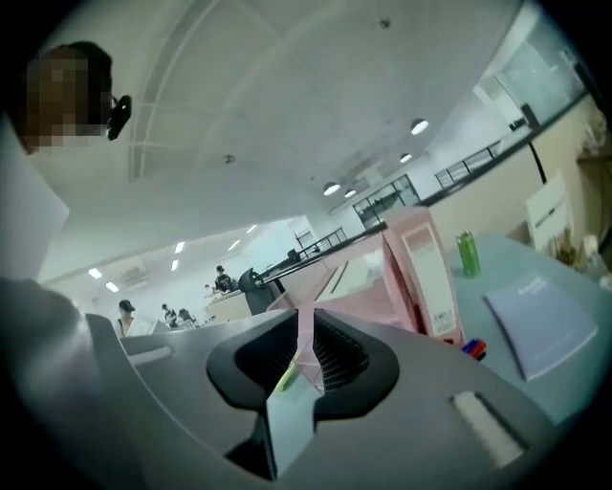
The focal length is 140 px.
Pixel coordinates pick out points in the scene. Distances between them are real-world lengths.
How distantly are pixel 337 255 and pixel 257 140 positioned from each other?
307.1 cm

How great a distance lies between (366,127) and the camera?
11.514 feet

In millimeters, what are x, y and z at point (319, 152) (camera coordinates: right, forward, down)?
(388, 3923, -2571)

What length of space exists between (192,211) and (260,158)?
6.454 feet

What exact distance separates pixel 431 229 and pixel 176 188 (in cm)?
325.2

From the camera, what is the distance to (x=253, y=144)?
2.683 m

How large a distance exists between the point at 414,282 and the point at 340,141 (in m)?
4.747

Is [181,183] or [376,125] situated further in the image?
[376,125]

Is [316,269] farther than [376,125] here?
No

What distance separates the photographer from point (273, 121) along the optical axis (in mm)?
2358

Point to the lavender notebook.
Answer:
(540, 321)

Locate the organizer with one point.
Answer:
(421, 268)

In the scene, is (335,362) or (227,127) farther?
(227,127)

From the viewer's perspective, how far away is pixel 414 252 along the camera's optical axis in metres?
0.173

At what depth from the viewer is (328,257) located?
841 millimetres

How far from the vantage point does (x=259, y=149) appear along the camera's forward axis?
2877mm

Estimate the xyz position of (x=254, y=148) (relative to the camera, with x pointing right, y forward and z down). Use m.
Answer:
(-1.151, 2.791, -1.992)

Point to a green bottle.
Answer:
(467, 254)

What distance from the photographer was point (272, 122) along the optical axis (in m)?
2.395

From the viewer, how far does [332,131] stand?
329.2 cm
